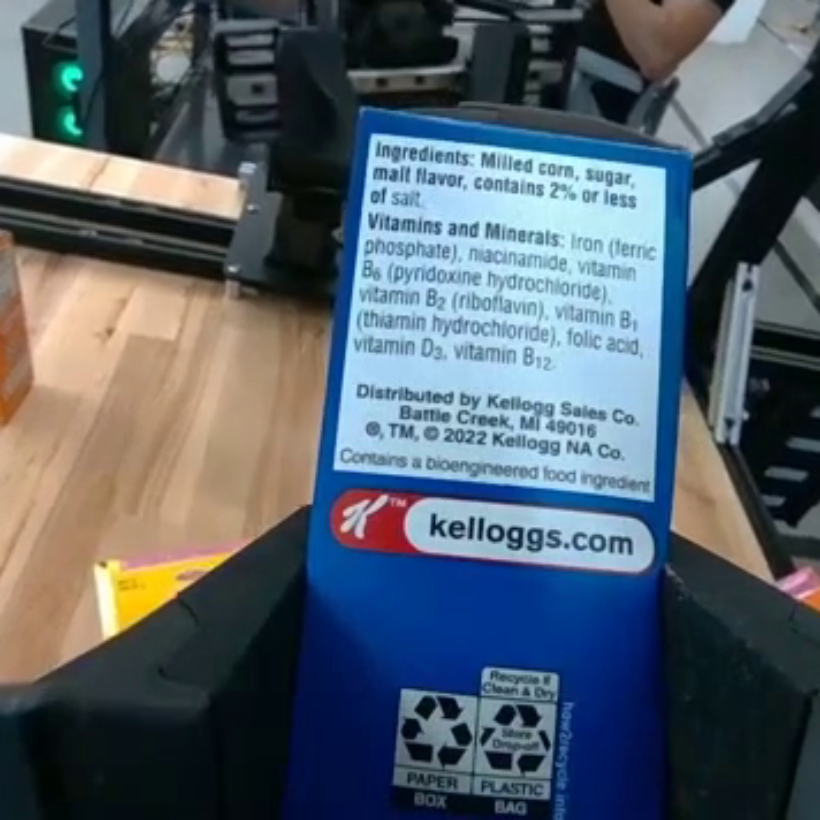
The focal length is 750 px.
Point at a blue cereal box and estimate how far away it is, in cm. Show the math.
Pixel: (482, 678)
Opposite edges: (318, 463), (671, 496)
Span in pixels = √((671 - 318)² + (496 - 463)²) = 355 px
Physical span ≈ 4.1 cm
Depth = focal length × physical span / span in pixels = 750 × 4.1 / 355 = 8.7 cm
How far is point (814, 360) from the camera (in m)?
0.73
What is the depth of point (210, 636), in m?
0.07
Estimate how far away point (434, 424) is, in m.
0.09
